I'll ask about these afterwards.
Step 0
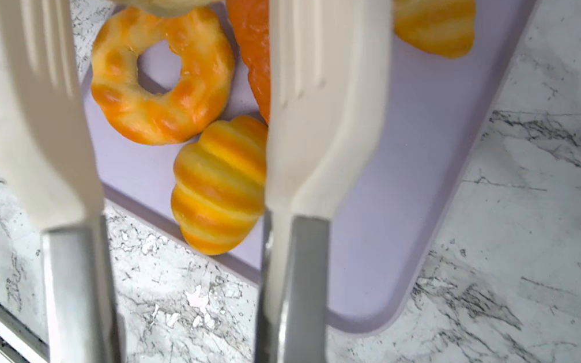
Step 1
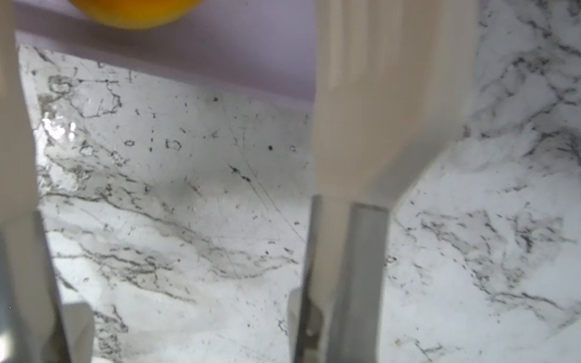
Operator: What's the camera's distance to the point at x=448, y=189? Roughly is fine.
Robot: 0.17 metres
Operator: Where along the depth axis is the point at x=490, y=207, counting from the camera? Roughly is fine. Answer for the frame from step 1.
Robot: 0.18 metres
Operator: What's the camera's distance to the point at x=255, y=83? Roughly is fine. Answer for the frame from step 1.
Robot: 0.11 metres
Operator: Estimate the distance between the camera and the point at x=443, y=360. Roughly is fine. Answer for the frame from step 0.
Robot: 0.31 metres
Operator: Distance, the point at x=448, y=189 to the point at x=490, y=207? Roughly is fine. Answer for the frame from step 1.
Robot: 0.02 metres
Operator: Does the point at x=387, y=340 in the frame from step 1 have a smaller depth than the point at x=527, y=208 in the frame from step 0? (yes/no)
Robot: yes
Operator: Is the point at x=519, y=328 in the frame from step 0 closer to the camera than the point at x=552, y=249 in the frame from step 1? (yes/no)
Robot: no
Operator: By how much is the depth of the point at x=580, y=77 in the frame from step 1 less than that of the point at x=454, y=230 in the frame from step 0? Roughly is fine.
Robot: 0.14 metres
